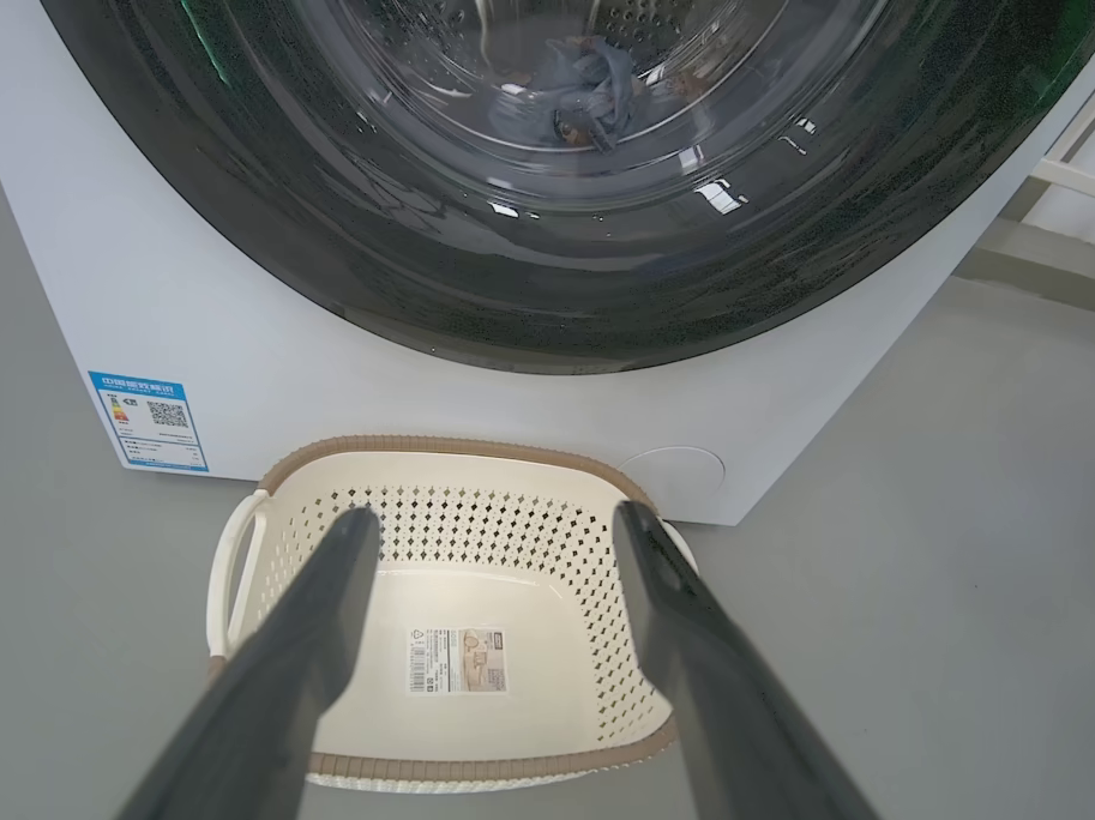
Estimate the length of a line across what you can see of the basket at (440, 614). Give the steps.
Physical span ~ 22.1 cm
Endpoints: (440, 439), (440, 791)
Span in the image = 791 - 439 = 352 px
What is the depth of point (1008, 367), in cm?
93.4
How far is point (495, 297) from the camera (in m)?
0.320
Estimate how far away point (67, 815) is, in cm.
34.8
